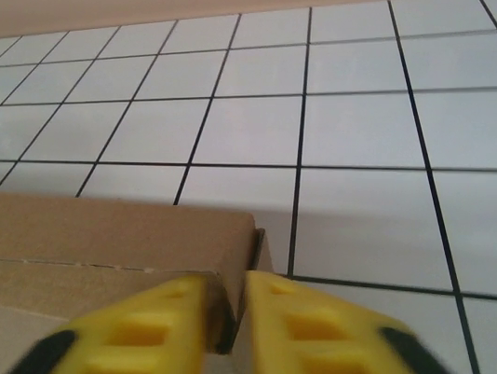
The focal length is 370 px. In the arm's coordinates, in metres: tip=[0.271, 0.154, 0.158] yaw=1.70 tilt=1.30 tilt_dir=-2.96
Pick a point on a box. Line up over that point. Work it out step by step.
Box: pixel (14, 265)
Spot straight below the gripper: (225, 292)
Gap right in the image ≈ -0.066 m
Gap up in the image ≈ 0.017 m
Image right, in the arm's axes = (cos(yaw), sin(yaw)) = (cos(1.70), sin(1.70)) = (-0.129, 0.992)
Image up, in the arm's axes = (-sin(yaw), cos(yaw)) = (-0.992, -0.129)
Move = gap right · image right + gap up · image up = -0.066 · (-0.129, 0.992) + 0.017 · (-0.992, -0.129) = (-0.008, -0.068) m
Goal = tip + move = (0.271, 0.154) + (-0.008, -0.068) = (0.263, 0.086) m
Distance to move = √((-0.008)² + (-0.068)²) = 0.068 m
Lined up to begin with (within 0.02 m)? 0.068 ≥ 0.02, so no
